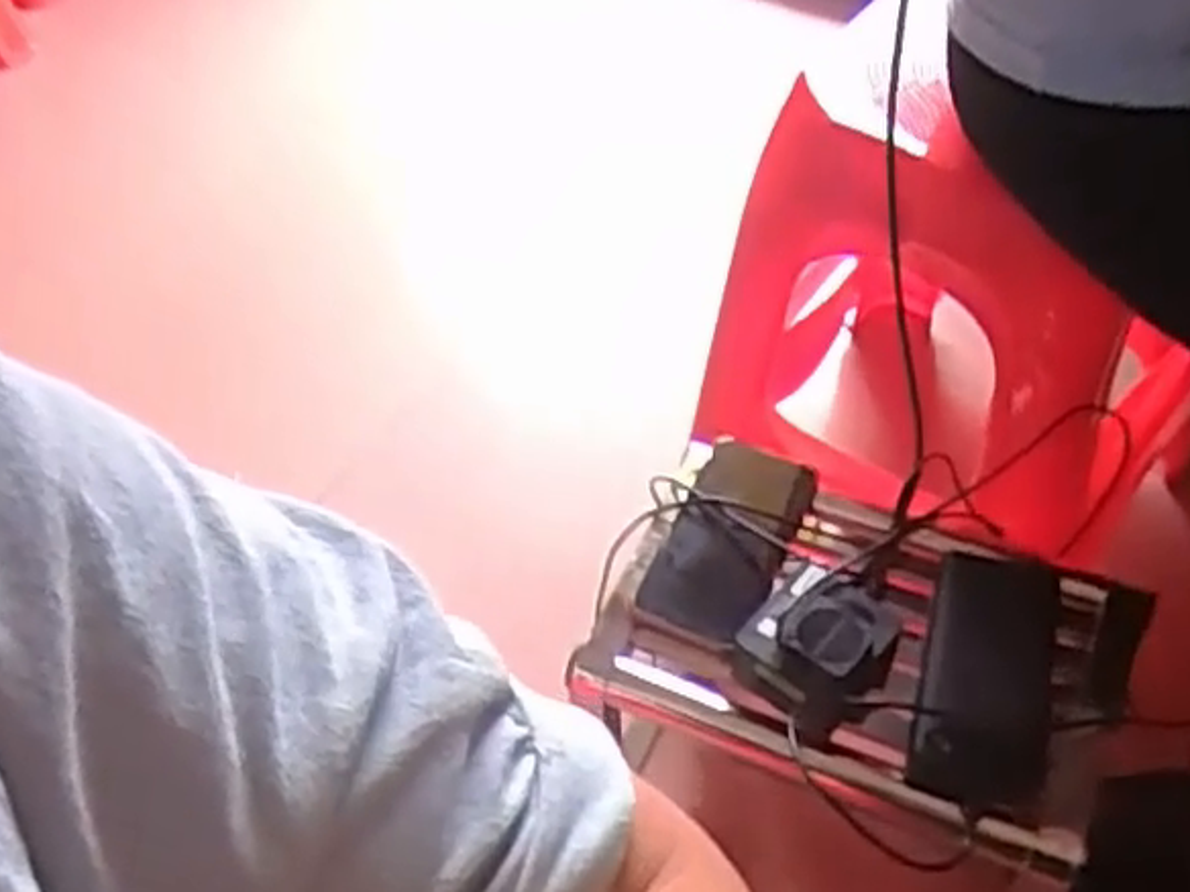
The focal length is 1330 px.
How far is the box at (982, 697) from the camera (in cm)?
79.3
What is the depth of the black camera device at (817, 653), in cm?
79.8
